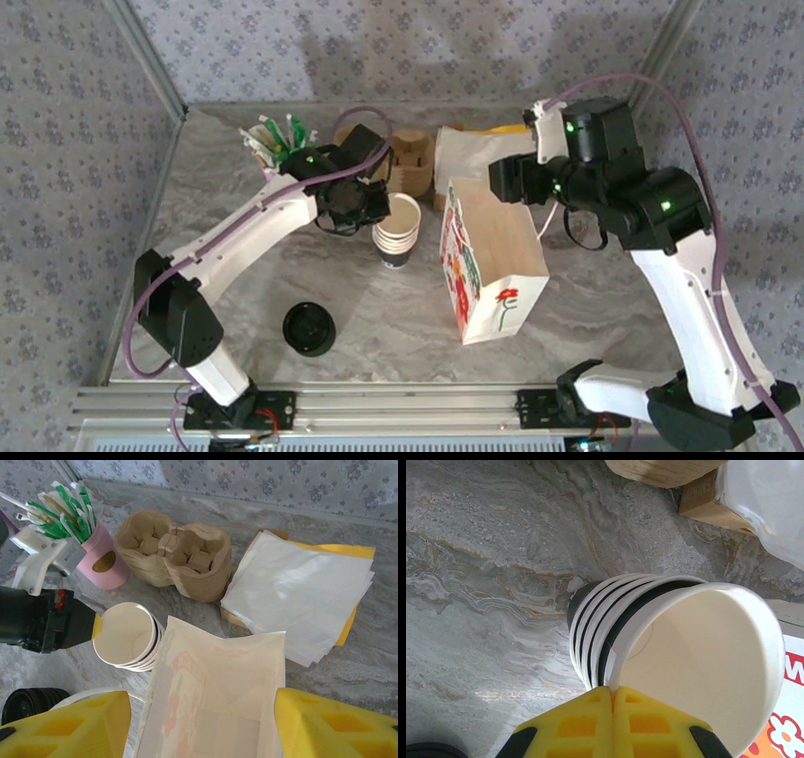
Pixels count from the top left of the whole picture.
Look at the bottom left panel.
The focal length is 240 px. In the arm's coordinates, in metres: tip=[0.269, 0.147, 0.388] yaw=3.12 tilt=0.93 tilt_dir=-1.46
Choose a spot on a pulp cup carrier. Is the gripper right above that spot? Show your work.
Pulp cup carrier: pixel (174, 552)
Where the gripper would land: (240, 726)
Error right in the image ≈ -0.085 m
Error up in the image ≈ 0.279 m
Image right, in the arm's axes = (cos(yaw), sin(yaw)) = (cos(3.12), sin(3.12)) = (-1.000, 0.022)
Image up, in the arm's axes = (-sin(yaw), cos(yaw)) = (-0.022, -1.000)
Move = error right × image right + error up × image up = -0.085 × (-1.000, 0.022) + 0.279 × (-0.022, -1.000) = (0.079, -0.281) m
Target = tip + move = (0.269, 0.147) + (0.079, -0.281) = (0.348, -0.134) m
Distance to move = √(0.079² + (-0.281)²) = 0.292 m
Lined up (within 0.02 m)? 0.292 ≥ 0.02, so no
